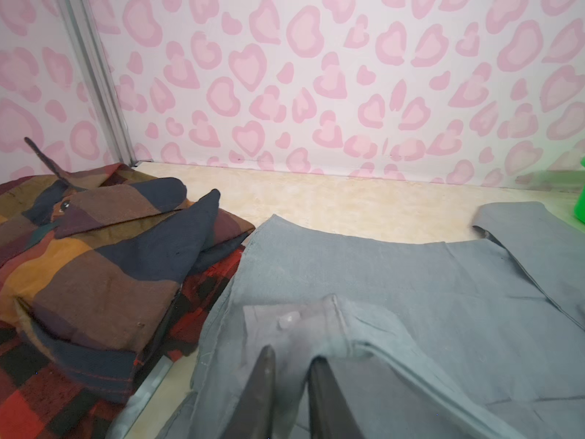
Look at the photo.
<question>Between point <33, 382> and point <253, 200>, how far is it? Report lengths in meters. Reply in plain English.</question>
<answer>In the real scene, point <253, 200> and point <33, 382> are separated by 0.34 meters, point to point.</answer>
<question>If I'm looking through this camera, how far away is point <33, 382>? Report lengths in meters. Reply in plain English.</question>
<answer>The estimated depth of point <33, 382> from the camera is 0.17 meters.</answer>
<question>Compute the depth of point <484, 215> in camera coordinates. Report lengths in meters. Reply in plain English.</question>
<answer>Seen from the camera, point <484, 215> lies at a depth of 0.44 meters.</answer>
<question>What's the front-to-back distance from point <253, 200> to point <427, 187>, relative to the camera? Report lengths in meters. Reply in plain English.</question>
<answer>The extra depth of point <427, 187> over point <253, 200> is 0.08 meters.</answer>
